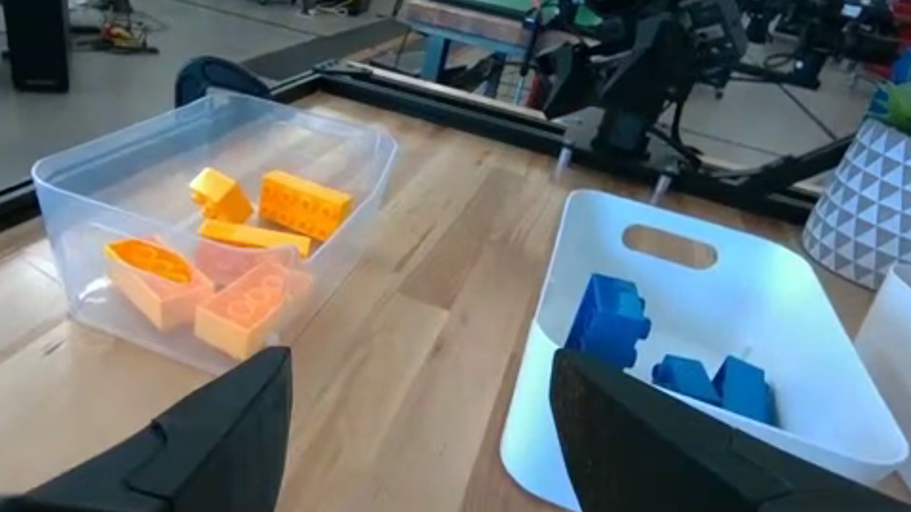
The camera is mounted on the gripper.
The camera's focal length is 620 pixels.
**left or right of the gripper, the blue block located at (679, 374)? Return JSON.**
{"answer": "right"}

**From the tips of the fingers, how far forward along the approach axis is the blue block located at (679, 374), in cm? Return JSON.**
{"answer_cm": 17.5}

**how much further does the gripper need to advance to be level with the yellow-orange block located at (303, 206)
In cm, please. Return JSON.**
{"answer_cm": 31.9}

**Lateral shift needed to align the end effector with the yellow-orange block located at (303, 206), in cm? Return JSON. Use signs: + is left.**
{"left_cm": 6.2}

